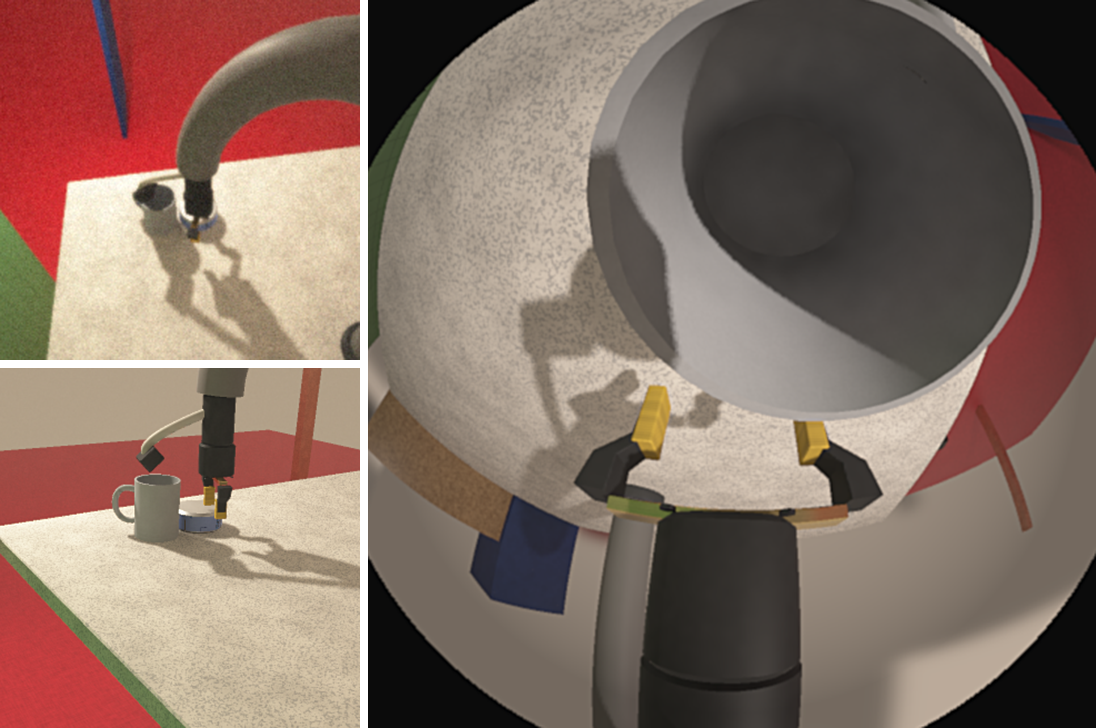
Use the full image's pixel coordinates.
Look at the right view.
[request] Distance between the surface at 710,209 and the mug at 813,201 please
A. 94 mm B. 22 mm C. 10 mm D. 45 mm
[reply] D
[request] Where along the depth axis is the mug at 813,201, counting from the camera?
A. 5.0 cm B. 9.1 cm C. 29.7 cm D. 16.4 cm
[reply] B
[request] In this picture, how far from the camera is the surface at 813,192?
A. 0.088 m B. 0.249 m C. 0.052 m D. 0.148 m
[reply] A
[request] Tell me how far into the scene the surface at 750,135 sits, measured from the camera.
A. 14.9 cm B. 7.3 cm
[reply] B
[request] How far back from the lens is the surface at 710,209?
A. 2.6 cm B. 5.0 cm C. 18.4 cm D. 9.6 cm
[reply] D
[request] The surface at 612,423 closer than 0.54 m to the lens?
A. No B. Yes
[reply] B
